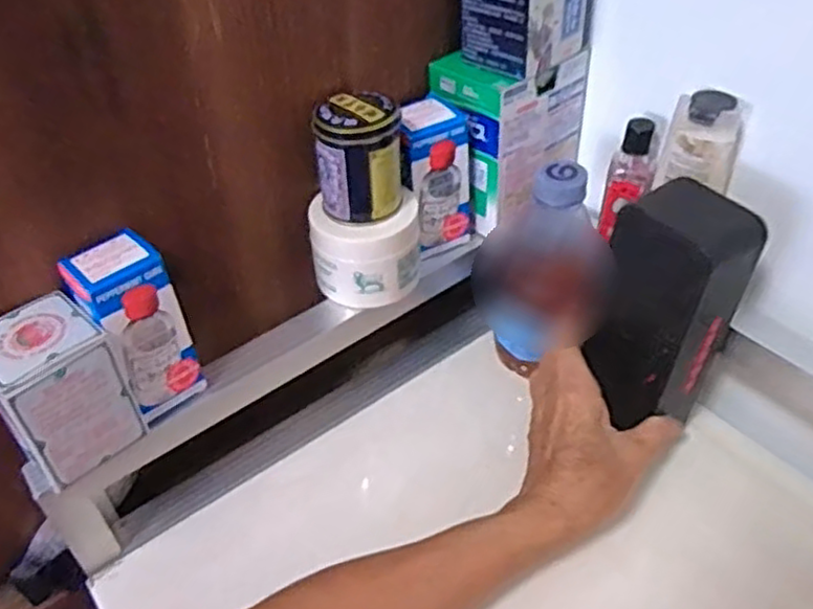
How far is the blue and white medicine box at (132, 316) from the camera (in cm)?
40.5
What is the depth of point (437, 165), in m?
0.46
